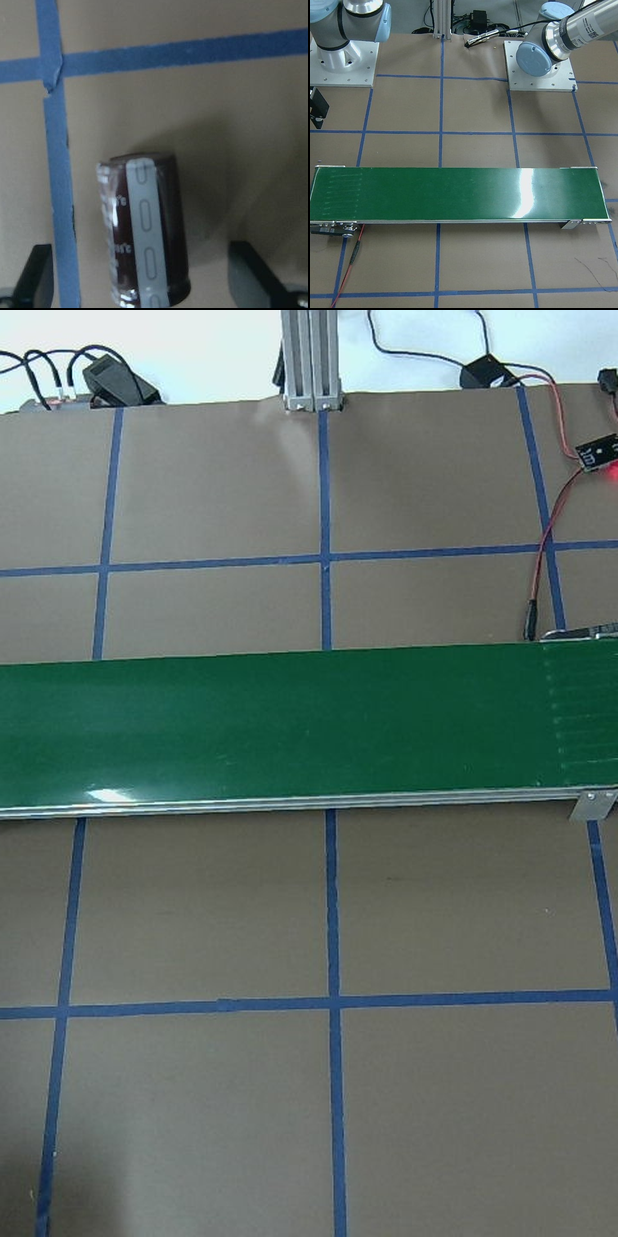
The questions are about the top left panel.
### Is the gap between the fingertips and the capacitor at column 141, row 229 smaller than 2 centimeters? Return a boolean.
False

